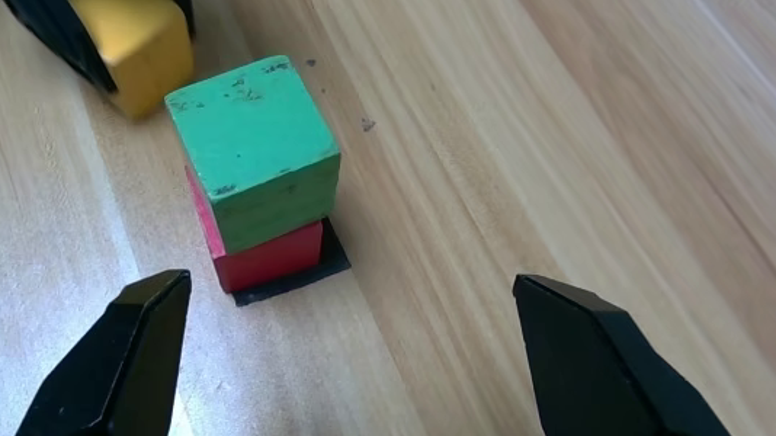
Q: In three-dimensional space, how far apart are the red block @ <266, 257> and the green block @ <255, 146>?
(A) 28 millimeters (B) 56 millimeters
A: (B)
Q: How far away from the viewer does the red block @ <266, 257> sit?
(A) 95 millimeters (B) 205 millimeters
A: (B)
Q: Planning a pinch grasp on the green block @ <255, 146>: how wide is it?
(A) 20 millimeters (B) 10 millimeters (C) 39 millimeters (D) 76 millimeters
A: (C)
